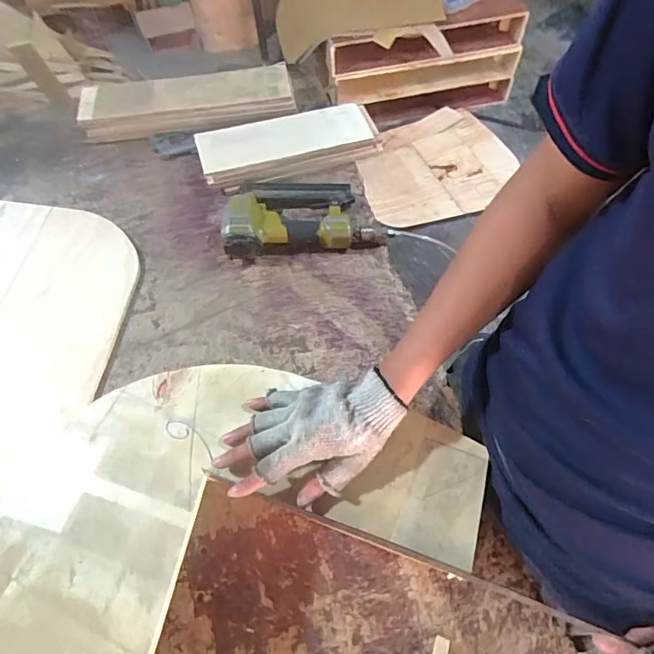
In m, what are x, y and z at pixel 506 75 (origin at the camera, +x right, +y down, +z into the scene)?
(0.732, -1.016, 1.870)

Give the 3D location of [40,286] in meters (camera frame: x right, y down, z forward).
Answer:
(-0.434, -0.059, 0.723)

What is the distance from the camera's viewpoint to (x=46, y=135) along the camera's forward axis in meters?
0.93

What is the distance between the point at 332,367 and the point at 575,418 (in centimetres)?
37.4

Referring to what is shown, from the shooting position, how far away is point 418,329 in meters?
0.45

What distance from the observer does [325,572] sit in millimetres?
529

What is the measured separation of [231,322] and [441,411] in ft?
1.11

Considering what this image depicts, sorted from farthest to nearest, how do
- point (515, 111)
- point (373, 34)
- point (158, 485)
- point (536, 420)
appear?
point (515, 111), point (373, 34), point (158, 485), point (536, 420)

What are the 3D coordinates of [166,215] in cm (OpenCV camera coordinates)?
(-27.5, -19.0, 81.5)

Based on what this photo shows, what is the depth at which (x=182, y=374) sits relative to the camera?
54.0 centimetres

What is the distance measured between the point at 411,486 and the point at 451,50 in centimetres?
179.6

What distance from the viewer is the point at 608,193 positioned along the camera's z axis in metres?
0.37

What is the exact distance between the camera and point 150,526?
0.46 metres

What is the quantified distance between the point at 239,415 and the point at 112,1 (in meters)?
2.47

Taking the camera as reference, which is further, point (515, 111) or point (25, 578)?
point (515, 111)

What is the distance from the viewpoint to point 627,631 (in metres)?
0.40

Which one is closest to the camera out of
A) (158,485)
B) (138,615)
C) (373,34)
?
(138,615)

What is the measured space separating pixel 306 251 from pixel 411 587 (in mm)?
506

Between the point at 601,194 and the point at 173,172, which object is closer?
the point at 601,194

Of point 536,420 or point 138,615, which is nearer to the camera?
point 536,420

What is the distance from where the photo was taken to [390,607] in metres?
0.51

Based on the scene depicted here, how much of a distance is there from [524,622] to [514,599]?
24mm

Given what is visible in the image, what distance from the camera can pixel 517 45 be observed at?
1.74m
